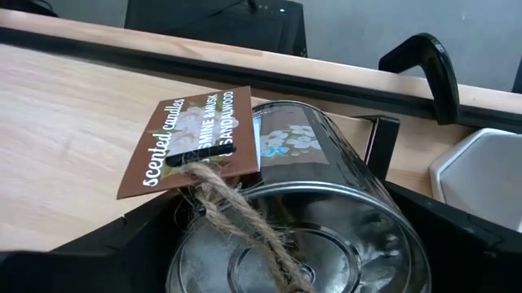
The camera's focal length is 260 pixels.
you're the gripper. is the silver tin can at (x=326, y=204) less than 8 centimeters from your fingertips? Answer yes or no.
yes
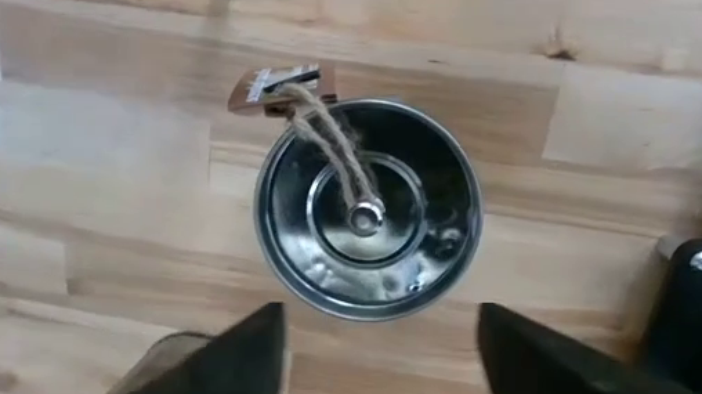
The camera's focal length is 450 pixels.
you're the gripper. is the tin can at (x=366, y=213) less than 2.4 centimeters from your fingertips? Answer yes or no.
no
